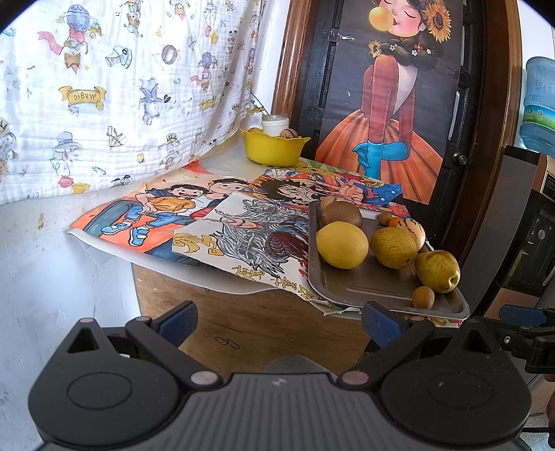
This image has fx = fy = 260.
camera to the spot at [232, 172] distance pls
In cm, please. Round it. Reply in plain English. Relative to the camera, the spot at [232, 172] sits at a depth of 63 cm.
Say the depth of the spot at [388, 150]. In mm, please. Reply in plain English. The spot at [388, 150] is at a depth of 1023 mm.
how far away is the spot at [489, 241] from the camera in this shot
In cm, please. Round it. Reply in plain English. From where the picture was taken, the spot at [489, 241] is about 72 cm away.
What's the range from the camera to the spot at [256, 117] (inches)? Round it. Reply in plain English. From the lens, the spot at [256, 117] is about 31 in away.
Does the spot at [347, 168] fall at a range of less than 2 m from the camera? yes
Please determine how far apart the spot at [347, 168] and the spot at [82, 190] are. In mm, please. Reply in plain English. The vector from the spot at [347, 168] to the spot at [82, 190] has a length of 1041 mm.
